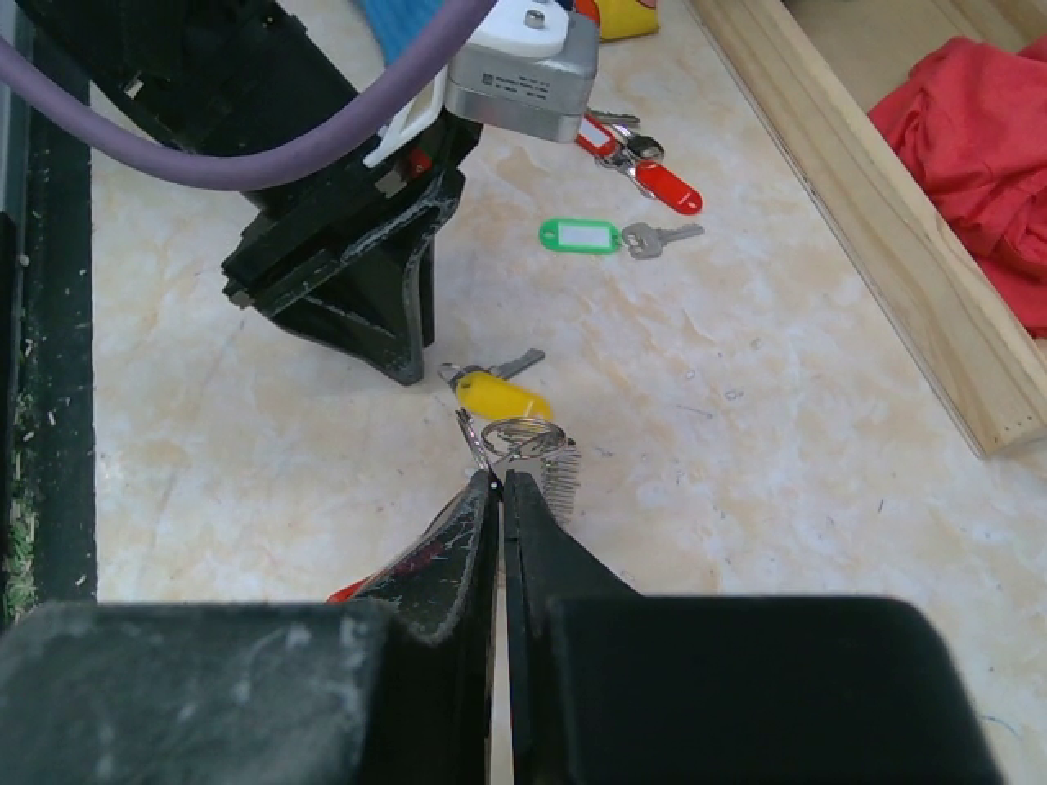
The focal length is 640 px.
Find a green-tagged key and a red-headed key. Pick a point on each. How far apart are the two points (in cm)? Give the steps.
Green-tagged key: at (565, 236), depth ~ 37.4 cm
Red-headed key: at (656, 179), depth ~ 40.0 cm
Offset across the image ~ 7.3 cm
Depth offset = 40.0 - 37.4 = 2.6 cm
Distance = sqrt(offset across the image**2 + depth offset**2) = sqrt(7.3**2 + 2.6**2) = 7.7 cm
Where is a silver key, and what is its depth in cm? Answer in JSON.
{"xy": [645, 241], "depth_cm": 37.9}
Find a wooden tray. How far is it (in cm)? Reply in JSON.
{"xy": [812, 61], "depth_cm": 39.6}
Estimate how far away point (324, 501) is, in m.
0.29
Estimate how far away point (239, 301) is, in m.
0.24
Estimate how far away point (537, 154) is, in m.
0.40
